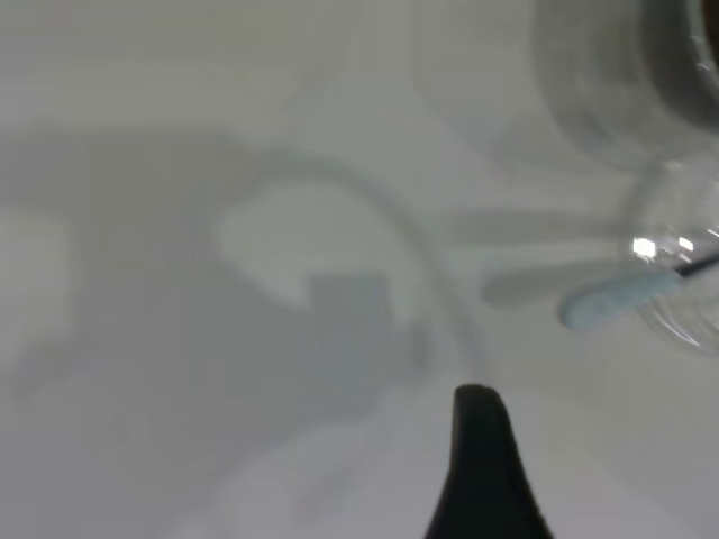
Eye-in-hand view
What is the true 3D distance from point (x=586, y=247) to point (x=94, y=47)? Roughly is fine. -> Around 212 mm.
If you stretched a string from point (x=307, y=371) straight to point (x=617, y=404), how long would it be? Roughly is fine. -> Around 141 mm.
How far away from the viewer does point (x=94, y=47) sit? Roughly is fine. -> Point (x=94, y=47) sits about 249 mm away.
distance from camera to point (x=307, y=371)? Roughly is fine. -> Depth: 275 mm.
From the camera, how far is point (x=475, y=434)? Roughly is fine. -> The depth is 105 mm.
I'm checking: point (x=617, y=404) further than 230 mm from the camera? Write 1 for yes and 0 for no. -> 1
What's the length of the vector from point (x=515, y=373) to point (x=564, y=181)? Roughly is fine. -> It's about 85 mm.
